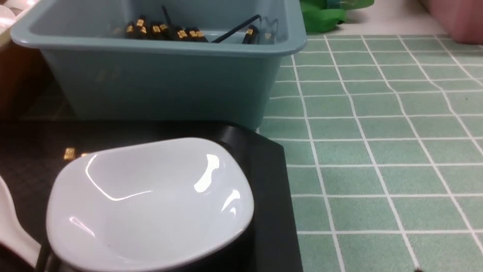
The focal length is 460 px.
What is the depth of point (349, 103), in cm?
47.6
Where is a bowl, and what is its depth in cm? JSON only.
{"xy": [150, 201], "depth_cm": 33.4}
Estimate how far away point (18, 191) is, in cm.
35.1
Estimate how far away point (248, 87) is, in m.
0.37
